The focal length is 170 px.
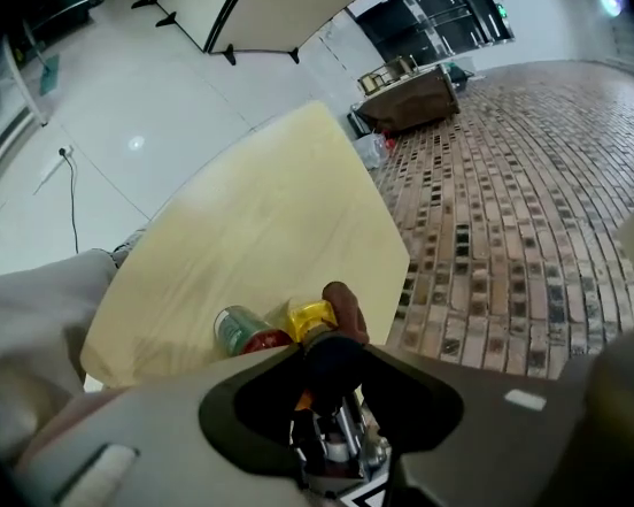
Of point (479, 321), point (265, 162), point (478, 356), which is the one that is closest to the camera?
point (265, 162)

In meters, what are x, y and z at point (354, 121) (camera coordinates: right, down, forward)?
(0.346, -1.304, 1.453)

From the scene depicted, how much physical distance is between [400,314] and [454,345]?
0.645ft

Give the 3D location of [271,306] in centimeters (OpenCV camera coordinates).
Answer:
(-6.7, 7.7, 24.4)

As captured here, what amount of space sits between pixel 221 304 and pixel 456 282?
62.2 centimetres

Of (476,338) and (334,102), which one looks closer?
(476,338)

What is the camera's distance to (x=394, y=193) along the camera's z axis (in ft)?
3.156

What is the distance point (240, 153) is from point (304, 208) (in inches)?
5.16

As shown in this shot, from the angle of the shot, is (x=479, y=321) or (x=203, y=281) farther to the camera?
(x=479, y=321)

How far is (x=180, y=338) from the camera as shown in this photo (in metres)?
0.161

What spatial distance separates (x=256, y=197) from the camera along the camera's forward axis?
23.6 centimetres

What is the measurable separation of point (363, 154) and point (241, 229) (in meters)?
1.346

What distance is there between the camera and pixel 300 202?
0.286 meters

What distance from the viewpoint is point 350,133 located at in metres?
1.584

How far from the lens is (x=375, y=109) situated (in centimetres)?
128.1

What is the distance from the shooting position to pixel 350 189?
37.8 cm

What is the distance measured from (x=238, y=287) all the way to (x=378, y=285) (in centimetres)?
36.3

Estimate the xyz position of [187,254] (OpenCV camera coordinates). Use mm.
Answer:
(-149, 0, 176)

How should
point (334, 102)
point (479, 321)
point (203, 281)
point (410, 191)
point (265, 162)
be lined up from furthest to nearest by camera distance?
point (334, 102)
point (410, 191)
point (479, 321)
point (265, 162)
point (203, 281)

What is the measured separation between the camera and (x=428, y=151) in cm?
101.5

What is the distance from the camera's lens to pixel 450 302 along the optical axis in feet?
1.408

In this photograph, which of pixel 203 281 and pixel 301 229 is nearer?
pixel 203 281

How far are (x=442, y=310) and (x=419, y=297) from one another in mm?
91
